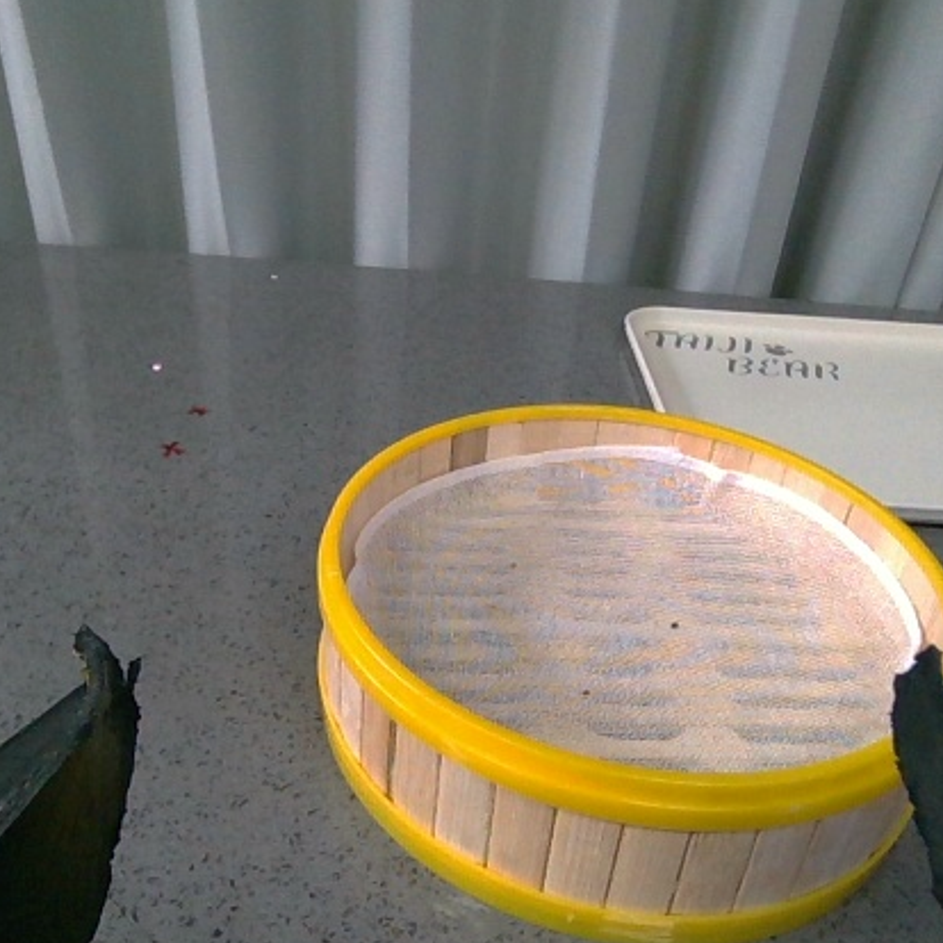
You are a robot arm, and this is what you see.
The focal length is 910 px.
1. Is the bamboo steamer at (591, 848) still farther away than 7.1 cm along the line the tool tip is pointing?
yep
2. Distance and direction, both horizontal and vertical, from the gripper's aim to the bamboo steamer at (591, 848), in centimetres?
right: 3.6, down: 13.3
